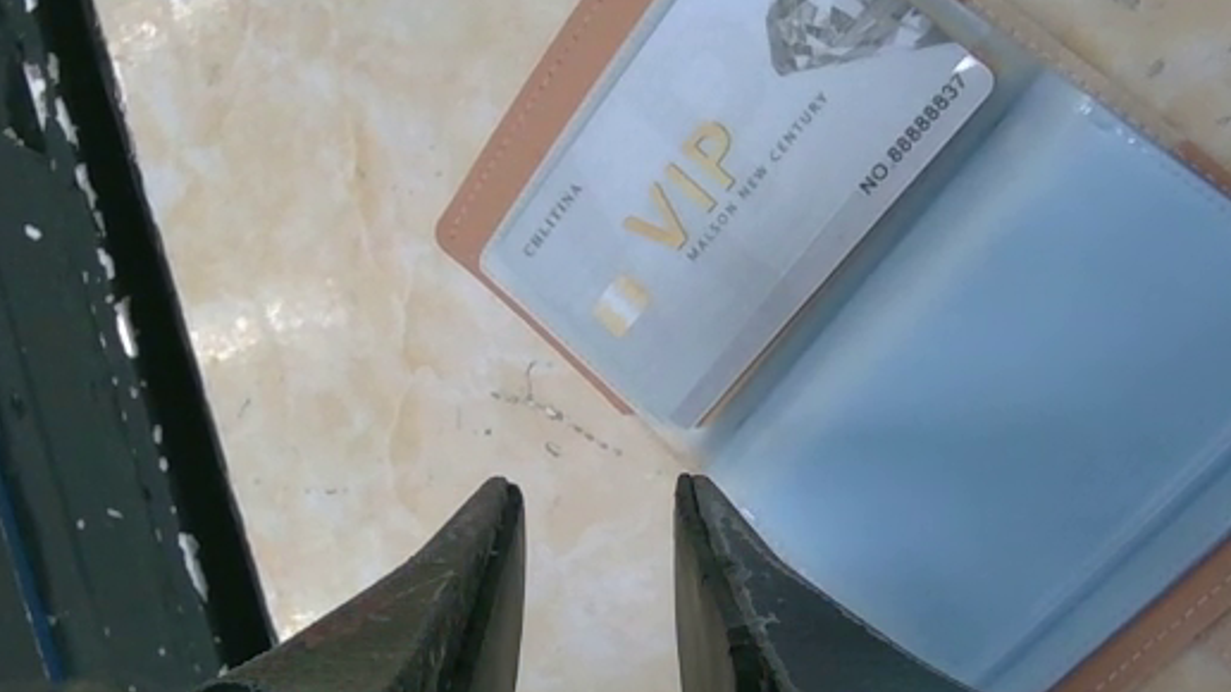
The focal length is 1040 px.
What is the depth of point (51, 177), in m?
0.268
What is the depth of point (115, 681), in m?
0.284
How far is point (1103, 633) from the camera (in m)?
0.173
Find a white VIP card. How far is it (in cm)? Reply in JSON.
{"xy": [790, 94], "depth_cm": 18.2}
